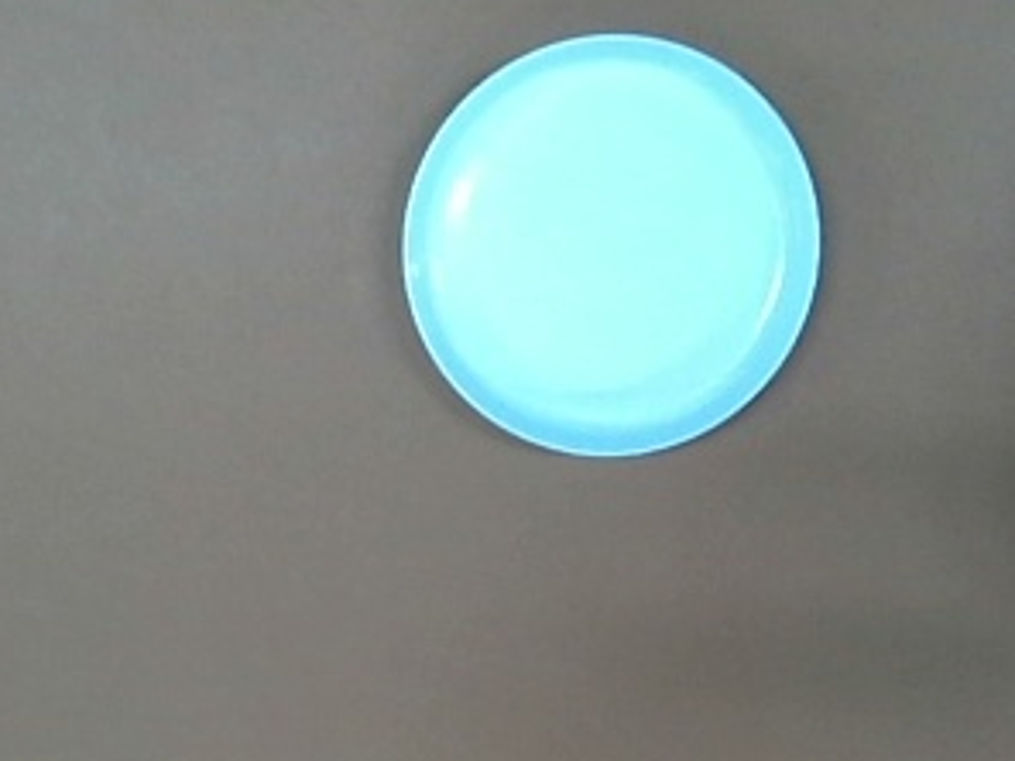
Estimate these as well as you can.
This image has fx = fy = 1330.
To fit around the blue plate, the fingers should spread 18.4 centimeters.
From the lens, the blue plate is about 60.2 centimeters away.
